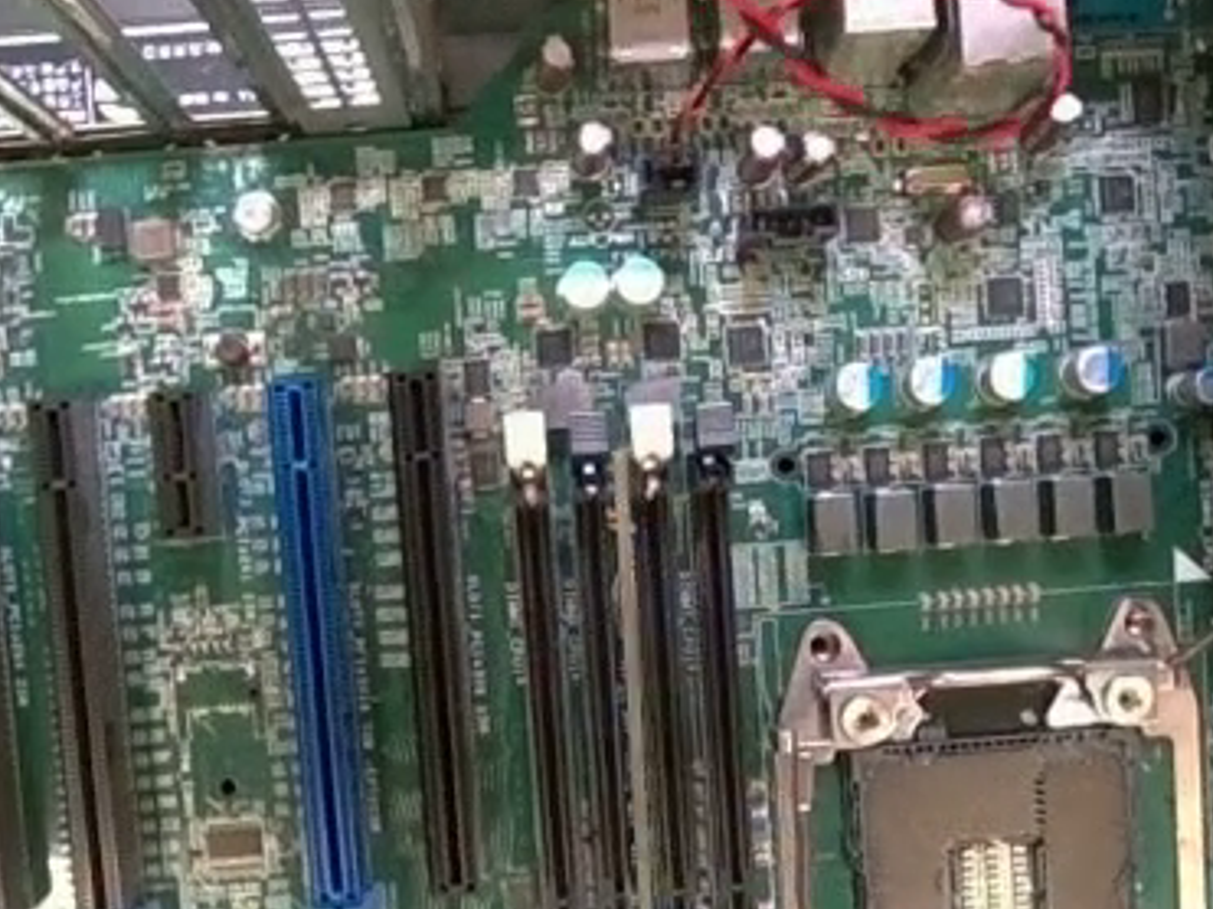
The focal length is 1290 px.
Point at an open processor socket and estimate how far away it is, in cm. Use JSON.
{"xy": [992, 894], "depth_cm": 23.1}
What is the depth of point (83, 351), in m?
0.227
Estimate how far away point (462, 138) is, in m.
0.225
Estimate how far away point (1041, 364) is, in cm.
22.8
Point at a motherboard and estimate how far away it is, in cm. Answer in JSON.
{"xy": [227, 776], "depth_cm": 23.1}
